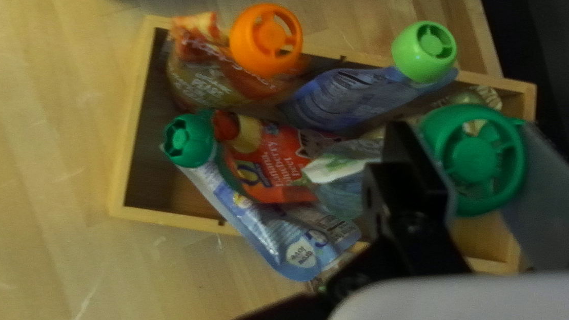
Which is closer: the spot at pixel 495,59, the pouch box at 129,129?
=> The pouch box at 129,129.
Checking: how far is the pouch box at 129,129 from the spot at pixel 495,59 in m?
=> 0.342 m.
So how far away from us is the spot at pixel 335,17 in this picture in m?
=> 0.437 m.
